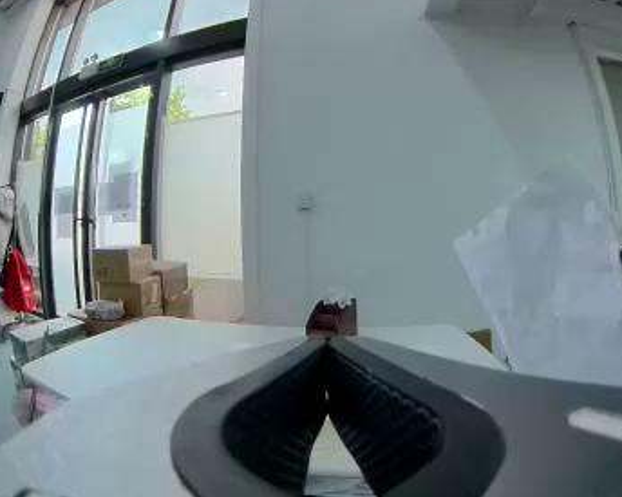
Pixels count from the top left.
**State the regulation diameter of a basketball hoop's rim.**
A regulation basketball rim has an inside diameter of 18 inches, or about 46 cm.

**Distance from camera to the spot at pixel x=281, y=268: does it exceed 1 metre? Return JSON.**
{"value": true}

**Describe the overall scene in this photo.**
A dark gripper reaches over a white table in a bright room, with a small reddish-brown object holding something white near the table's far edge. Behind it are a plain pale wall, a tall glass door and a stack of cardboard boxes. A red item hangs at the left, and a pale, crinkled sheet is at the right.

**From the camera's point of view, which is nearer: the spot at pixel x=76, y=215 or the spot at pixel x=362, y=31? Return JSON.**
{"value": "spot at pixel x=362, y=31"}

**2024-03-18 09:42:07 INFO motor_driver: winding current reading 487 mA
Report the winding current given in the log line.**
The winding current reading is 487 mA.

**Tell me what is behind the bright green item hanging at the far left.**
The hanging item is red, not green.

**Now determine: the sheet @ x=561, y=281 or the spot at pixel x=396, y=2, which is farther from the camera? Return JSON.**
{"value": "spot at pixel x=396, y=2"}

